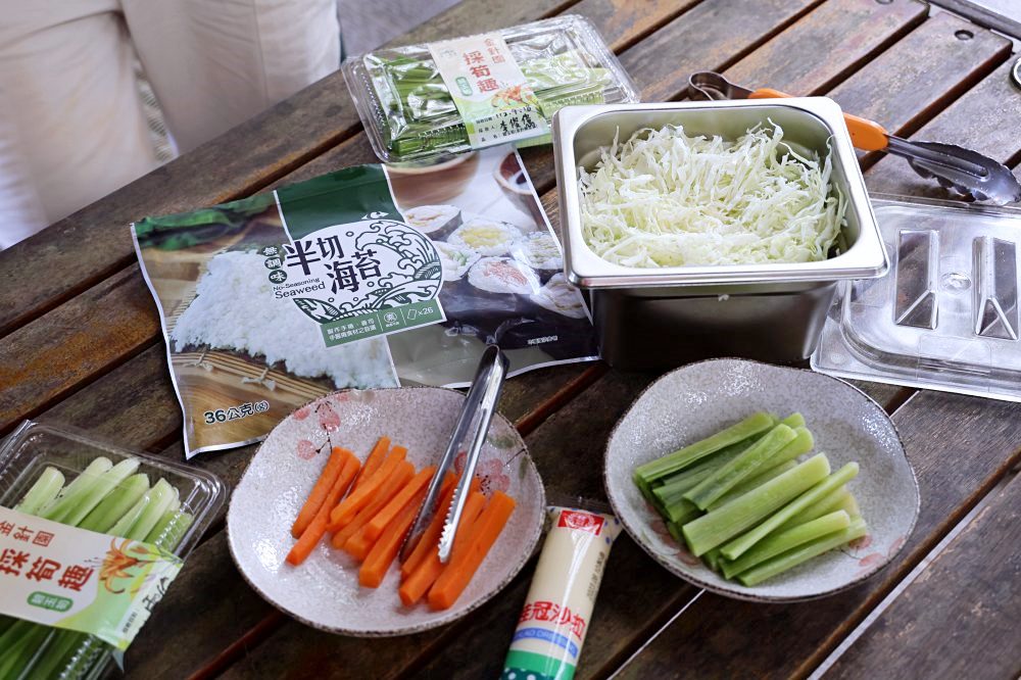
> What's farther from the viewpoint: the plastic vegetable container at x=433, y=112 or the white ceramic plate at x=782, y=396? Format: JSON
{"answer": "plastic vegetable container"}
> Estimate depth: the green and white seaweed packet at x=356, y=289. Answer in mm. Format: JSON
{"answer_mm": 915}
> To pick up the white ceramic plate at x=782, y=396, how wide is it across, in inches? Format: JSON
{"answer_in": 6.7}
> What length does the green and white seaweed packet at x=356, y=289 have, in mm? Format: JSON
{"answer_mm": 251}
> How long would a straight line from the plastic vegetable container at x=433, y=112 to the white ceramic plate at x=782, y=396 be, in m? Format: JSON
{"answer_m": 0.337}
